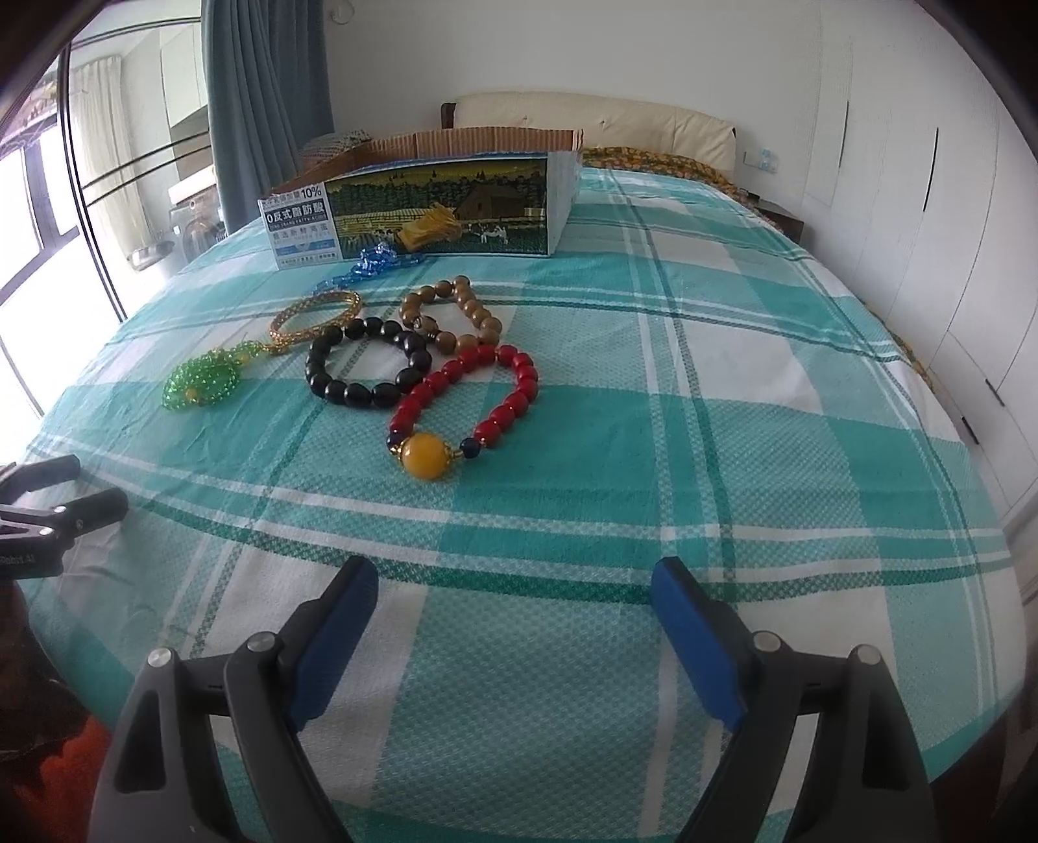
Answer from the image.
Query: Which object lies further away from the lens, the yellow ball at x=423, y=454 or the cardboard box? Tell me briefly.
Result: I'd go with the cardboard box.
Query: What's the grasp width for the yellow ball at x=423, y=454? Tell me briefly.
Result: Roughly 0.018 m.
